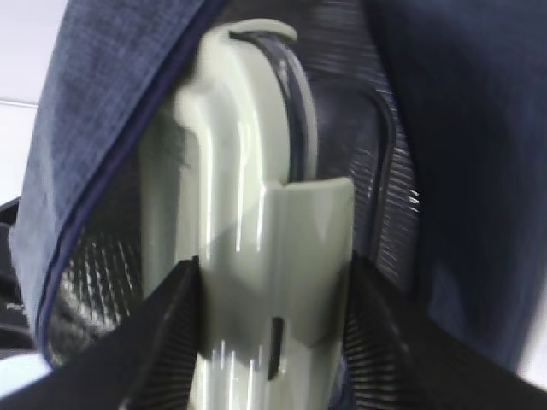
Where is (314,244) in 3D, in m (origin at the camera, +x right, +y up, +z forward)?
(0.009, -0.012, 0.092)

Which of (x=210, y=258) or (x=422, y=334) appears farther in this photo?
(x=210, y=258)

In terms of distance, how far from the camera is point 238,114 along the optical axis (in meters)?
0.093

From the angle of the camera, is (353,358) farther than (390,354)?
Yes

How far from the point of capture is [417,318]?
83 mm

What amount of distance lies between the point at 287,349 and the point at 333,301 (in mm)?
15

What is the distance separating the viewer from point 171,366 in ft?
0.259

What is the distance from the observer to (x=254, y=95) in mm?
90

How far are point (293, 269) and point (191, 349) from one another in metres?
0.031

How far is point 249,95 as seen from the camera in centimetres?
9.0

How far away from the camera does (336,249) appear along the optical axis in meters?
0.096

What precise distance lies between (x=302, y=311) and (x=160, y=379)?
36 millimetres

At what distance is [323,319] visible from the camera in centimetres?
10.0

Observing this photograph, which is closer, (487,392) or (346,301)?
(487,392)

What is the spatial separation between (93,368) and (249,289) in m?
0.037

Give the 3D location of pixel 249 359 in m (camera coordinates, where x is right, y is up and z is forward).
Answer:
(-0.006, -0.040, 0.099)

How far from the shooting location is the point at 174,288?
94 millimetres
